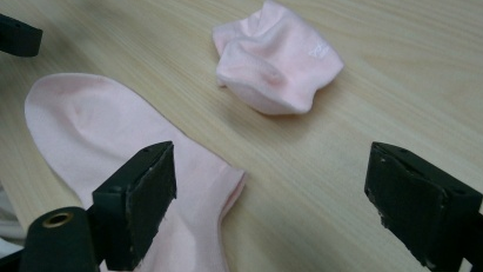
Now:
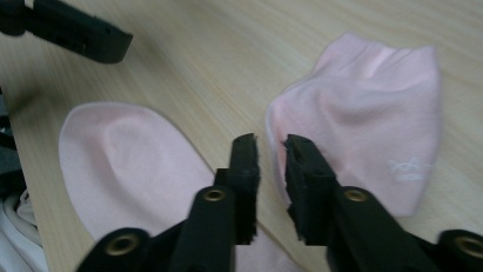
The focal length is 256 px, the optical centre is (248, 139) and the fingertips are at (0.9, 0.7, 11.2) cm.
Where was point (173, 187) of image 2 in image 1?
[133, 134]
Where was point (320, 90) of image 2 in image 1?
[239, 43]
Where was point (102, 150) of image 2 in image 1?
[67, 116]
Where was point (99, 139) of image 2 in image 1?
[63, 107]
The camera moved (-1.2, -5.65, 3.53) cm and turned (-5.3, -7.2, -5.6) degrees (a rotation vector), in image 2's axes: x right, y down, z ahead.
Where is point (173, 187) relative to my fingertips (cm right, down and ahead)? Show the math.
In image 1: (133, 134)
Lens distortion: small
With the camera's turn undone = (133, 134) rotated by (5.3, 7.2, 5.6) degrees = (171, 102)
Shift in y = 102 - 187 = -85 px
Pixels from centre = 102 - 139 = -37 px
Depth = (focal length · move down - pixels from centre · move ahead) / shift = (256 · (-5.65) - (-37) · 3.53) / (-85) = (-1446.4 - (-130.61)) / (-85) = -1315.79 / (-85) = 15.5 cm
Right of the camera = (x - centre x) · depth / focal length = (173 - 248) · 15.5 / 256 = -4.5 cm
Down from the camera = (y - centre y) · depth / focal length = (187 - 139) · 15.5 / 256 = 2.9 cm
From the fingertips = (right, down, depth) - fingertips = (-4.5, 2.9, 15.5) - (0.9, 0.7, 11.2) = (-5.4, 2.2, 4.3) cm
Between the fingers? no
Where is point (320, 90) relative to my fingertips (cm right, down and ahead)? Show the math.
In image 1: (239, 43)
Lens distortion: small
With the camera's turn undone = (239, 43) rotated by (5.3, 7.2, 5.6) degrees = (283, 15)
Shift in y = 15 - 90 = -75 px
Pixels from centre = 15 - 139 = -124 px
Depth = (focal length · move down - pixels from centre · move ahead) / shift = (256 · (-5.65) - (-124) · 3.53) / (-75) = (-1446.4 - (-437.72)) / (-75) = -1008.68 / (-75) = 13.4 cm
Right of the camera = (x - centre x) · depth / focal length = (320 - 248) · 13.4 / 256 = 3.8 cm
Down from the camera = (y - centre y) · depth / focal length = (90 - 139) · 13.4 / 256 = -2.6 cm
From the fingertips = (right, down, depth) - fingertips = (3.8, -2.6, 13.4) - (0.9, 0.7, 11.2) = (2.9, -3.3, 2.2) cm
Between the fingers? no
